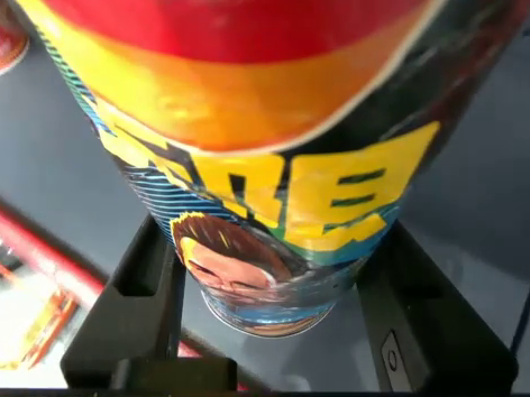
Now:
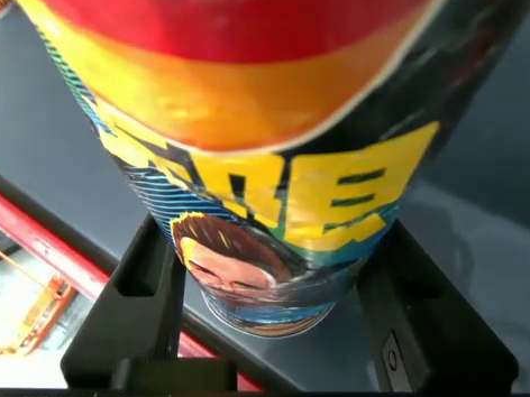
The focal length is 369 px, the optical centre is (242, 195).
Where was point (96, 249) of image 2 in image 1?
[99, 269]
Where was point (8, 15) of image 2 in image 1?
[24, 58]
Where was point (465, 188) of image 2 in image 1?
[411, 214]
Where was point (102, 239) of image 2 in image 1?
[105, 260]
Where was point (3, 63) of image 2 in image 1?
[17, 104]
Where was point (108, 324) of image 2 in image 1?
on the gripper
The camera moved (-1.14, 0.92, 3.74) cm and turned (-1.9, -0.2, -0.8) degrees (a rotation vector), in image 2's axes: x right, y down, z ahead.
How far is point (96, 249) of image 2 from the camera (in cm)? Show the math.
Same point in image 1: (99, 269)
Lens distortion: small
Without the rotation = (99, 269) rotated by (1.9, 0.2, 0.8) degrees = (100, 254)
Shift in y = 254 - 249 = 5 px, too small to triangulate
Estimated depth: about 21.0 cm
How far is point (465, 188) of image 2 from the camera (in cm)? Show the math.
Same point in image 1: (411, 214)
Lens distortion: small
Without the rotation = (411, 214) rotated by (1.9, 0.2, 0.8) degrees = (412, 204)
Shift in x = 412 - 465 = -53 px
Pixels from centre = 412 - 242 = 170 px
Depth = (focal length * move right - pixels from centre * move ahead) / shift = (369 * (-1.14) - 170 * 3.74) / (-53) = (-420.66 - 635.8) / (-53) = -1056.46 / (-53) = 19.9 cm
